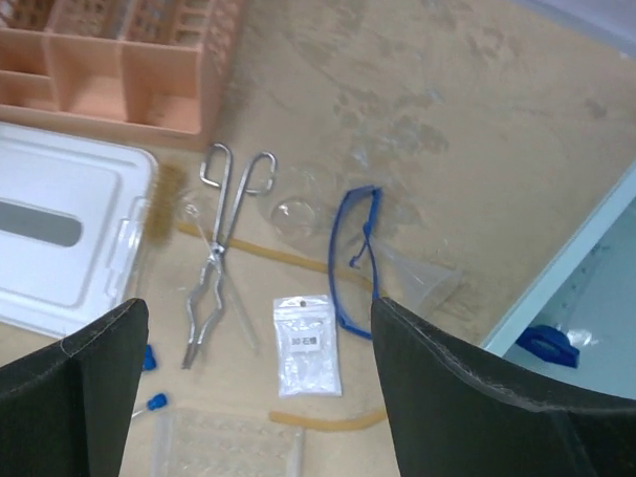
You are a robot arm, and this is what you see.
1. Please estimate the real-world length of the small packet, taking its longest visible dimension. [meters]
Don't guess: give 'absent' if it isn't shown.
Around 0.093 m long.
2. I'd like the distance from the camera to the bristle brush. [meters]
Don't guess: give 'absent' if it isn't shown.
Approximately 0.489 m.
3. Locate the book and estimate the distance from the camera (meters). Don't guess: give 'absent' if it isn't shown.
absent
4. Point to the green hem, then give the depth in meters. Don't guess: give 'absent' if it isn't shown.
absent
